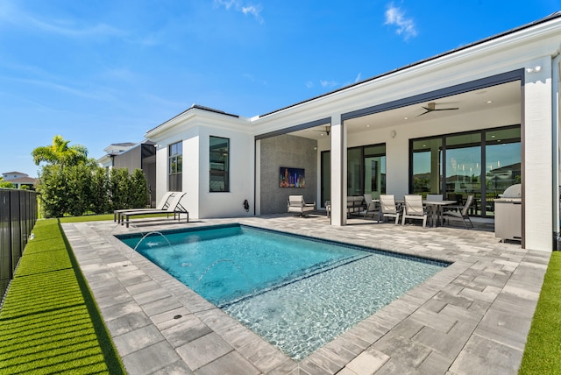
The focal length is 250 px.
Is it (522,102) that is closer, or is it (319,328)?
(319,328)

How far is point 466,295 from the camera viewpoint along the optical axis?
9.18 feet

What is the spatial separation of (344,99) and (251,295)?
6.87 meters

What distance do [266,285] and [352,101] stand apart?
21.4 feet

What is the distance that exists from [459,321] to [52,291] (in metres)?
4.34

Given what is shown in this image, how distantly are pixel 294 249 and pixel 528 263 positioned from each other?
13.4 ft

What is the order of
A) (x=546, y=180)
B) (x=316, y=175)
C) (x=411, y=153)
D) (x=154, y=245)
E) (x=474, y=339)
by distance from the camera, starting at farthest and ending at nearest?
1. (x=316, y=175)
2. (x=411, y=153)
3. (x=154, y=245)
4. (x=546, y=180)
5. (x=474, y=339)

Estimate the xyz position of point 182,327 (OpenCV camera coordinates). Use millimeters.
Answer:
(-819, 1171, 2121)

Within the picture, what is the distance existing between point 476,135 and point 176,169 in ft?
41.4

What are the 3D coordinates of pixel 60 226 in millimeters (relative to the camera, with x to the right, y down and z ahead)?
(-7094, 1255, 8148)

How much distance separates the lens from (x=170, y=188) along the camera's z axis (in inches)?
494

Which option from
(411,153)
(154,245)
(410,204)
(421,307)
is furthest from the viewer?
(411,153)

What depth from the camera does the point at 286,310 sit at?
114 inches

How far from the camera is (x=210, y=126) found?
10.5 meters

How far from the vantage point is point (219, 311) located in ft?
8.04

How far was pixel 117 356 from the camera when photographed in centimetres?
174

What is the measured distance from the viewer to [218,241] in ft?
22.4

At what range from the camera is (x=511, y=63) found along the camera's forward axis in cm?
530

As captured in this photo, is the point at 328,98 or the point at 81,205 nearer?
the point at 328,98

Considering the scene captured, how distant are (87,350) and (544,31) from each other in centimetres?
801

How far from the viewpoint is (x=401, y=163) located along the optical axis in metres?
11.2

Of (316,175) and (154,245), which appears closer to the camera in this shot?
(154,245)

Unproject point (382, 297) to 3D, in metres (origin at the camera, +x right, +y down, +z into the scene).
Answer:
(1.29, 1.39, 3.21)
